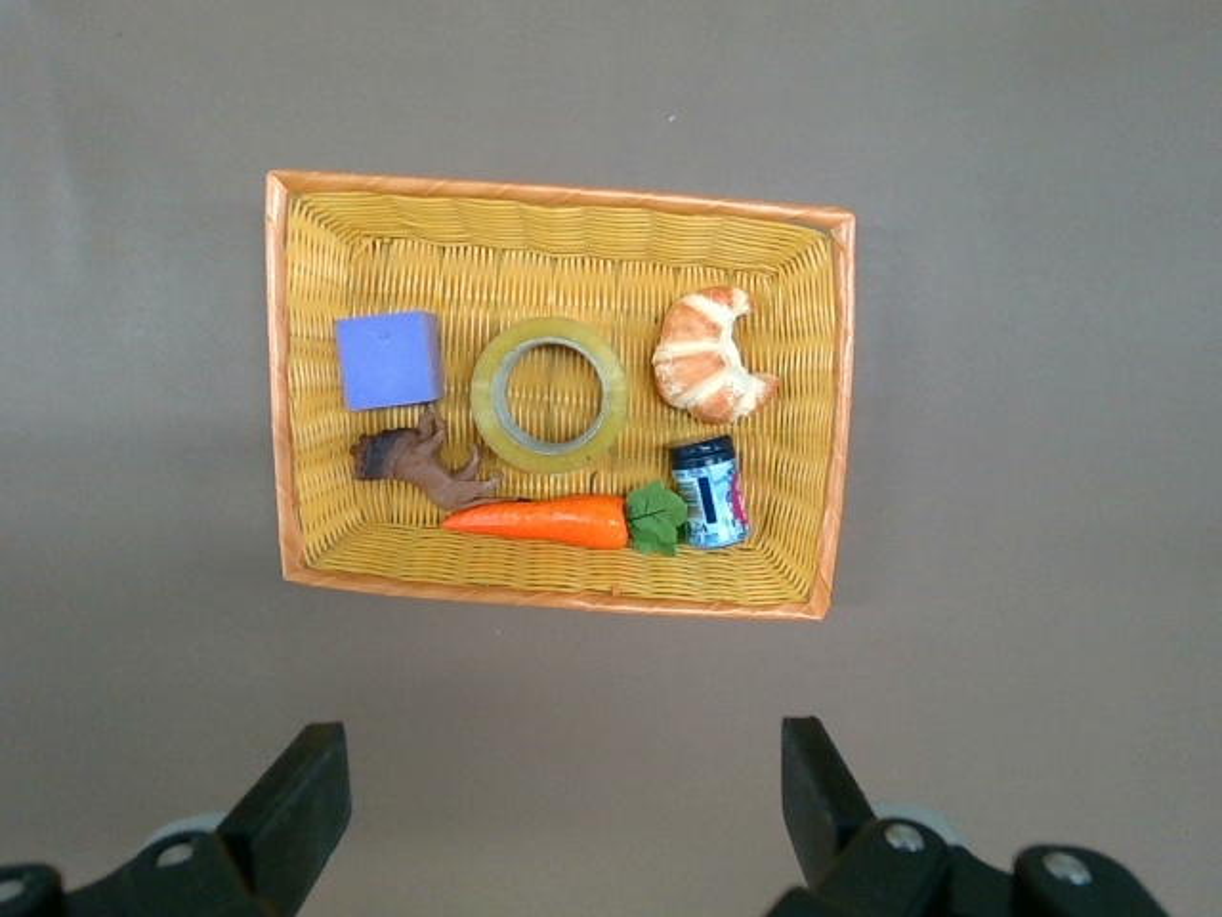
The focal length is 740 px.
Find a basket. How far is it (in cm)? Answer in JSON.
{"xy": [485, 256], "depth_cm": 54.8}
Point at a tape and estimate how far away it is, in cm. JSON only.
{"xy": [541, 457], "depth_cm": 53.7}
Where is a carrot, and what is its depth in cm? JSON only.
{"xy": [587, 520], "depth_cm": 54.2}
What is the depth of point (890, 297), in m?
0.553
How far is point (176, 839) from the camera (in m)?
0.106
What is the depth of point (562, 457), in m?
0.539
